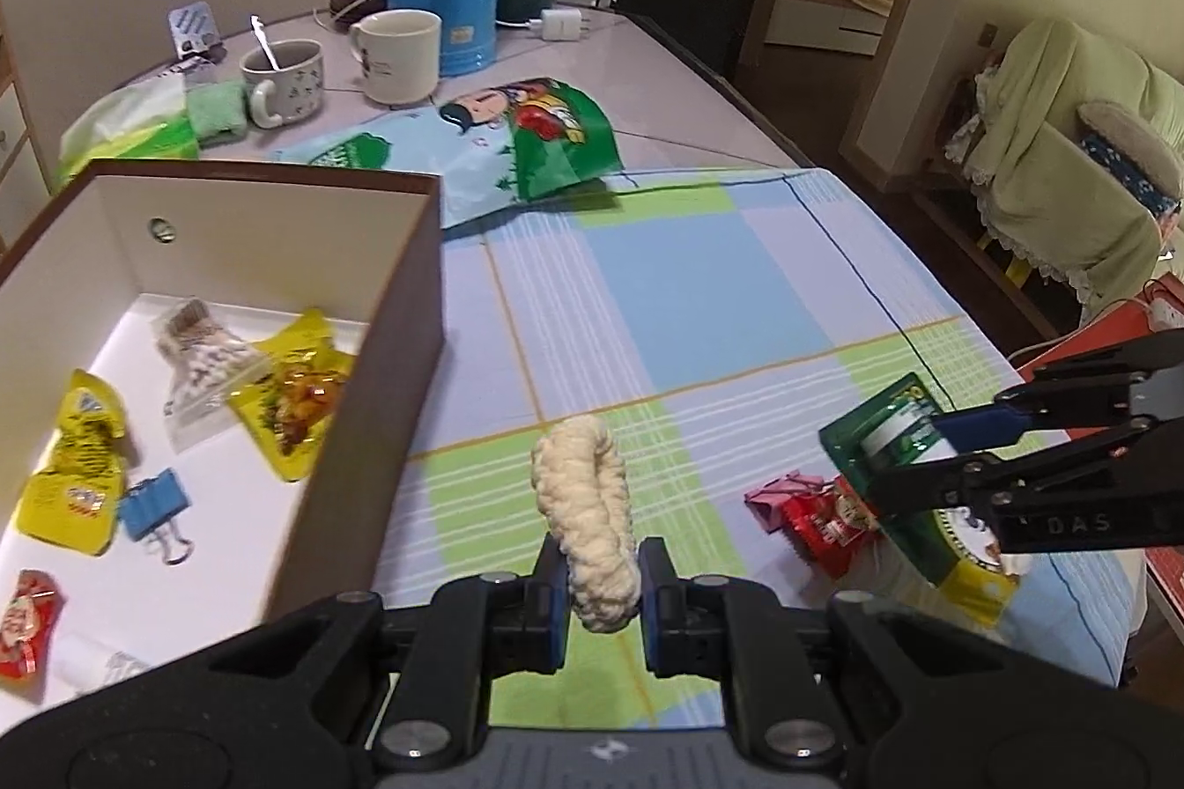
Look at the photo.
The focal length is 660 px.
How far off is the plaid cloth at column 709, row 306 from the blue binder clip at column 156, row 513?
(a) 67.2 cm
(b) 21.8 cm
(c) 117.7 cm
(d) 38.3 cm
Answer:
(d)
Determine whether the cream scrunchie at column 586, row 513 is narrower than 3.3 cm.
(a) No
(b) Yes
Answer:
(b)
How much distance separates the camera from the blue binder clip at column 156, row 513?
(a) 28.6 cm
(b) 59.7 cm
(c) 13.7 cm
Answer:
(a)
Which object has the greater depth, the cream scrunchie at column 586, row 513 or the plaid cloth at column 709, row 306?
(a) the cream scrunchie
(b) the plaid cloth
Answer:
(b)
